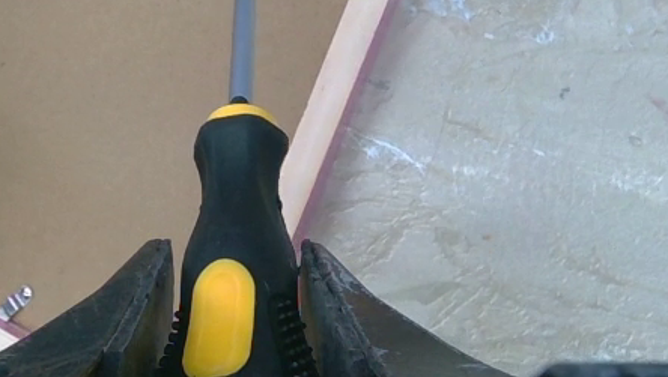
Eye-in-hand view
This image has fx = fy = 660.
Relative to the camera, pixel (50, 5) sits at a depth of thirty centimetres.
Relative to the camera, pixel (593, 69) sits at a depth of twenty-six centimetres.
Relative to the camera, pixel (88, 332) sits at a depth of nine centimetres.
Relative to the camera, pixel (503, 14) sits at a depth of twenty-seven centimetres.
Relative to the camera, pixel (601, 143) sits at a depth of twenty-six centimetres.
